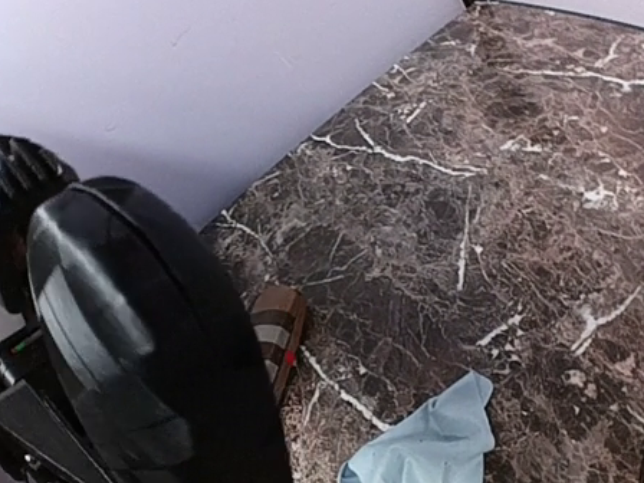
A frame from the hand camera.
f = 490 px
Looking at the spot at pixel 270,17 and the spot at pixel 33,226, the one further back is the spot at pixel 270,17.
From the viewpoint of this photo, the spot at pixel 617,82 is 42.9 cm away.
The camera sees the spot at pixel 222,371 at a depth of 7.5 cm.
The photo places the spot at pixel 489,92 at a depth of 52.8 cm.
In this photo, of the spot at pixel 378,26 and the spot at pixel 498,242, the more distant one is the spot at pixel 378,26.
